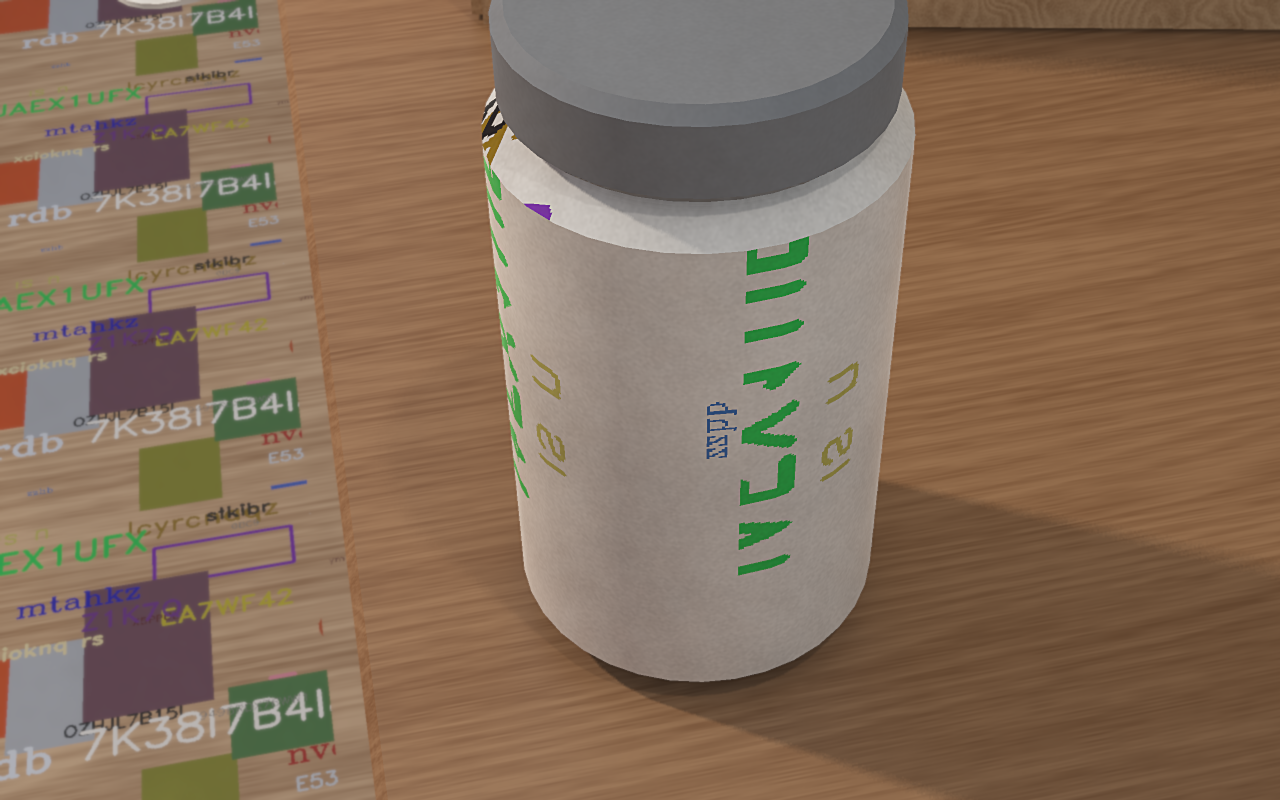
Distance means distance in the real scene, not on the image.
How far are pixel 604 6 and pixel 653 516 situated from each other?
0.076 meters

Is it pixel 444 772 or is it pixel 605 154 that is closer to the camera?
pixel 605 154

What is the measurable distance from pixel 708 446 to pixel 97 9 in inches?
77.48

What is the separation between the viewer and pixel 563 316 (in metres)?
0.241

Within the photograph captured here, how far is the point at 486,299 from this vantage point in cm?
36.8

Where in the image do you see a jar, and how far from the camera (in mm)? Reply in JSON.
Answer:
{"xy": [697, 313], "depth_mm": 232}

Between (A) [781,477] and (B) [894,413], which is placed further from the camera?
(B) [894,413]

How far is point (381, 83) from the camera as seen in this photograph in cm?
42.9

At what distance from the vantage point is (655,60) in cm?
22.2

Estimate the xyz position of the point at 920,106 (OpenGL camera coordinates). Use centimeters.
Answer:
(6.7, 7.0, -41.7)

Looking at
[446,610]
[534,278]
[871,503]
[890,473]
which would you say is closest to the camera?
[534,278]

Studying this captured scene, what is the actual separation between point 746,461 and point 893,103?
2.19 inches

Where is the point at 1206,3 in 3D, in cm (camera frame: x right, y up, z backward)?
(14.1, 9.8, -43.2)

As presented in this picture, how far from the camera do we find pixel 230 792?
1.254 meters

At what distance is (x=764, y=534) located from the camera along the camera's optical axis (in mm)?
264

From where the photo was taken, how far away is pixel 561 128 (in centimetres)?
22.2

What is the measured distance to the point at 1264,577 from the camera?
308 mm
